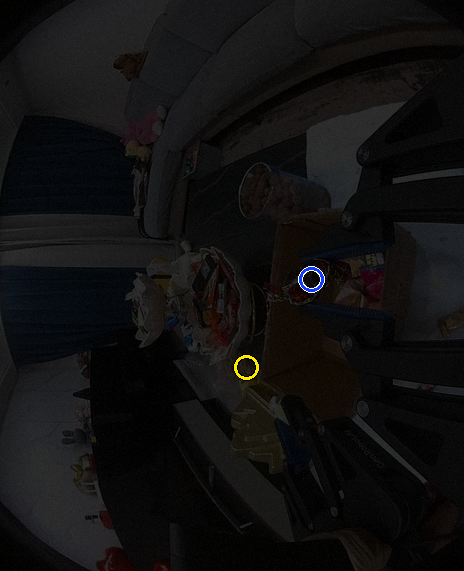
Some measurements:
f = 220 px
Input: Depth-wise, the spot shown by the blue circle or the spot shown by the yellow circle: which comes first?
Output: The spot shown by the blue circle.
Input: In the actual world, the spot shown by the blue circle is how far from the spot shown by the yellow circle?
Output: 0.52 m.
